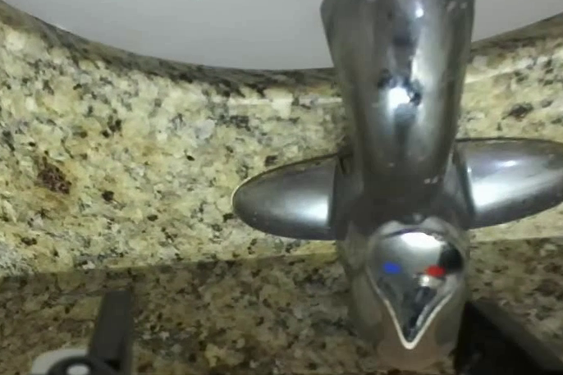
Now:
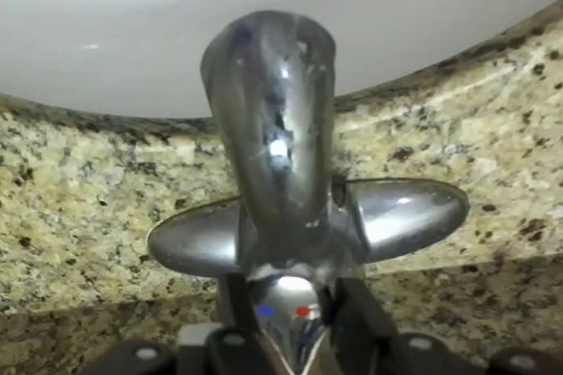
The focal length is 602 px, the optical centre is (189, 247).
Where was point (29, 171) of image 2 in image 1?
[117, 122]
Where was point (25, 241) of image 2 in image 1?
[108, 195]
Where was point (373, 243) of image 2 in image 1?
[480, 207]
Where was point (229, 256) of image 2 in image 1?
[319, 216]
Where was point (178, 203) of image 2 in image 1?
[268, 160]
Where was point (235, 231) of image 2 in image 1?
[329, 190]
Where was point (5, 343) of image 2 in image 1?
[83, 297]
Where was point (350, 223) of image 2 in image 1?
[457, 184]
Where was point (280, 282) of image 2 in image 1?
[406, 239]
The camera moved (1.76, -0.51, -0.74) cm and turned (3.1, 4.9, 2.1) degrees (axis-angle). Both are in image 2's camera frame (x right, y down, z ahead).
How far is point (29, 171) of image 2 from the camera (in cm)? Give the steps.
Same point in image 1: (117, 122)
Lens distortion: small
Without the rotation = (117, 122) rotated by (-3.1, -4.9, -2.1) degrees = (61, 158)
Parallax in x = 61 - 29 = 32 px
Pixels from centre = 61 - 189 = -128 px
Depth = (focal length * move right - pixels from centre * move ahead) / parallax = (602 * 1.76 - (-128) * (-0.74)) / 32 = (1059.52 - 94.72) / 32 = 964.8 / 32 = 30.1 cm
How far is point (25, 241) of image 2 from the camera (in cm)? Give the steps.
Same point in image 1: (108, 195)
Lens distortion: small
Without the rotation = (108, 195) rotated by (-3.1, -4.9, -2.1) degrees = (54, 231)
Parallax in x = 54 - 25 = 29 px
Pixels from centre = 54 - 189 = -135 px
Depth = (focal length * move right - pixels from centre * move ahead) / parallax = (602 * 1.76 - (-135) * (-0.74)) / 29 = (1059.52 - 99.9) / 29 = 959.62 / 29 = 33.1 cm
